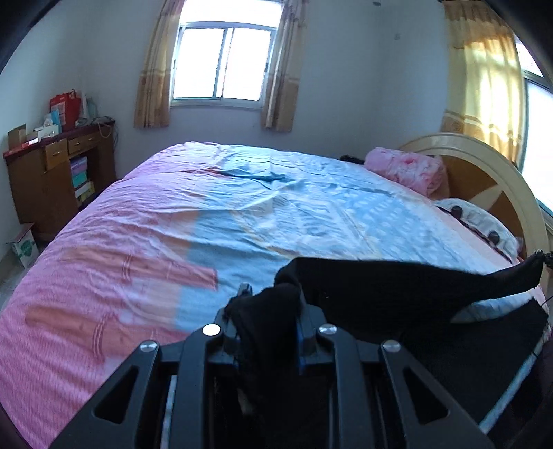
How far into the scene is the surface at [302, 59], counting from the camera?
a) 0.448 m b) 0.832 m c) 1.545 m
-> c
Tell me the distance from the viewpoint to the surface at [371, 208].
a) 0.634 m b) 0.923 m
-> a
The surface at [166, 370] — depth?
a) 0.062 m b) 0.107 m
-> a
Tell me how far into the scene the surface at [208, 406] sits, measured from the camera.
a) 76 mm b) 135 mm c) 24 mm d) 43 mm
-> d
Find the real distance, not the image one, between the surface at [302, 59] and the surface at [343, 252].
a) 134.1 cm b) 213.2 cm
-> b
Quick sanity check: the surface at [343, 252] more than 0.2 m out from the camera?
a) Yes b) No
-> a
